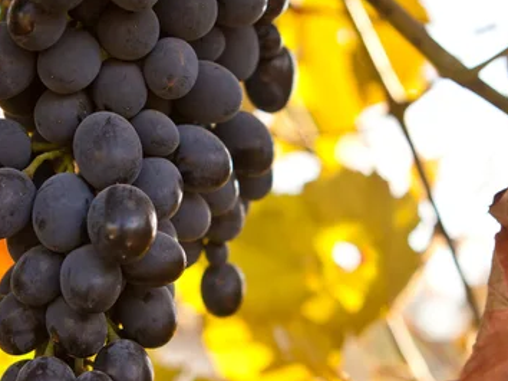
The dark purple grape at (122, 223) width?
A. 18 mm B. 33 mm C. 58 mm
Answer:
A
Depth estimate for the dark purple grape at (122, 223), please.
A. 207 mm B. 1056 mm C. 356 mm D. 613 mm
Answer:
C
